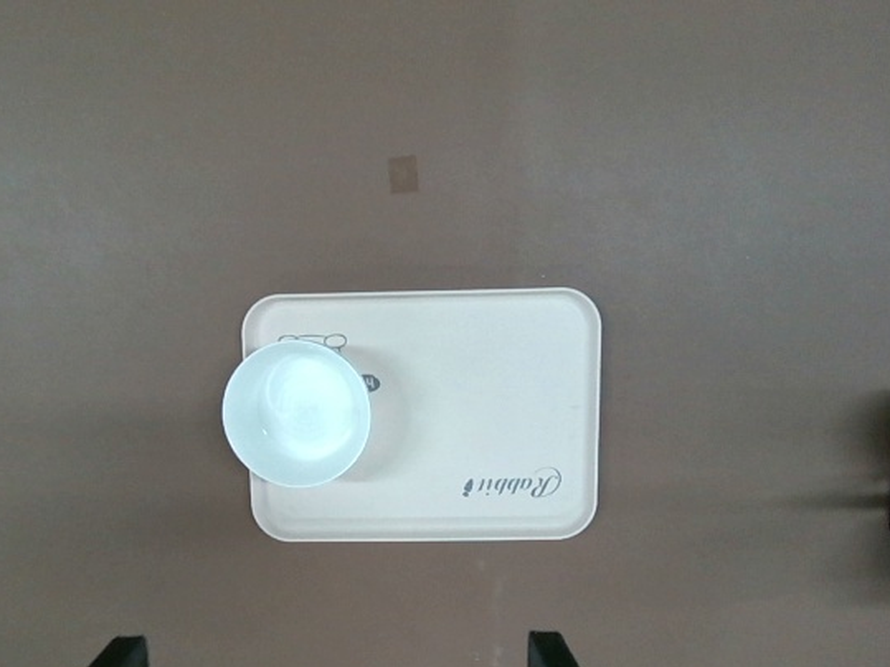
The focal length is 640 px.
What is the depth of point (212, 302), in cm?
55.5
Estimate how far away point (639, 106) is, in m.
0.52
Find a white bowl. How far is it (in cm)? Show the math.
Position in the image: (298, 400)
Edge pixels: (223, 413), (369, 413)
Size in pixels = 369 - 223 = 146 px
Real size ≈ 11.7 cm
Distance from the camera = focal length × real size / size in pixels = 640 × 11.7 / 146 = 51.3 cm
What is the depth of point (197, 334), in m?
0.56
